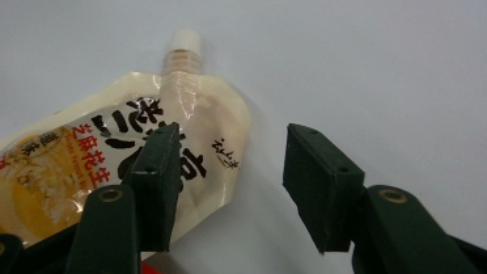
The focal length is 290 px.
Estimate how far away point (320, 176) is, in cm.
7.6
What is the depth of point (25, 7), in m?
0.190
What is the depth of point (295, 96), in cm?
15.8
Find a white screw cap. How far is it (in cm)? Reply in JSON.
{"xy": [186, 42], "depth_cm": 15.9}
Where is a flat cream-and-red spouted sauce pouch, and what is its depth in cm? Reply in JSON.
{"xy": [75, 167], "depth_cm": 11.9}
